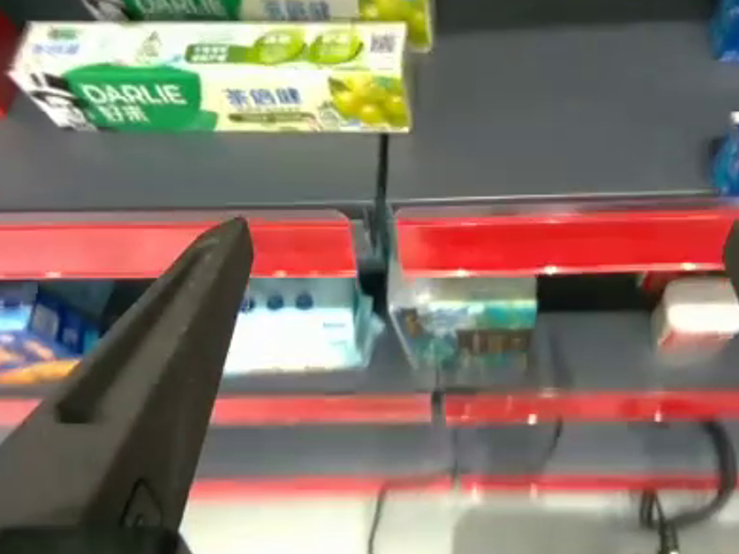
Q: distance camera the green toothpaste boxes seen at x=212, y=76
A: 346 millimeters
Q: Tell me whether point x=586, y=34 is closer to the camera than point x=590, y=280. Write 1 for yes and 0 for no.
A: 1
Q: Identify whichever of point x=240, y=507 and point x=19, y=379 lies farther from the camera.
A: Point x=240, y=507
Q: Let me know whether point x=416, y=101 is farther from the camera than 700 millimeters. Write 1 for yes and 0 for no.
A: 0
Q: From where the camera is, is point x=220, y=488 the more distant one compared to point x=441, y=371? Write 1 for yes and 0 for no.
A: 1
